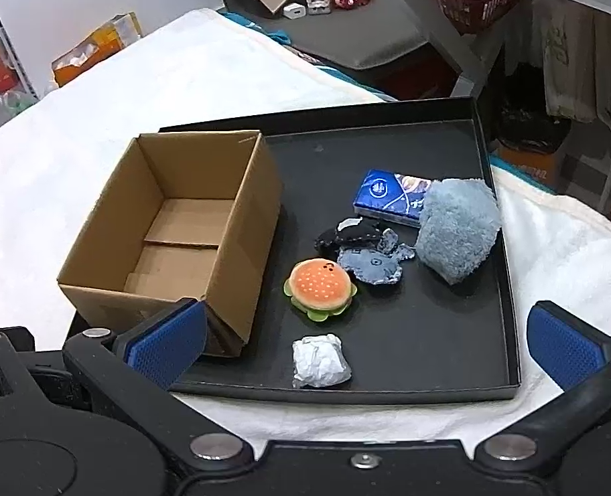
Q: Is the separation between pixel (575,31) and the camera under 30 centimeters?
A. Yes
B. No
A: B
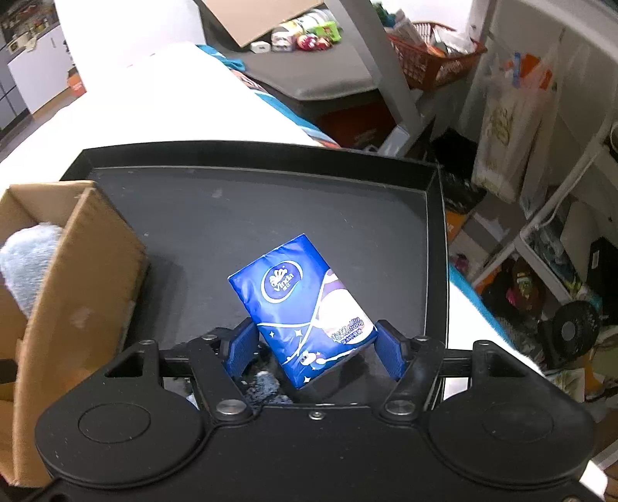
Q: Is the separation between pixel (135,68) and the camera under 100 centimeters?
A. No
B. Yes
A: B
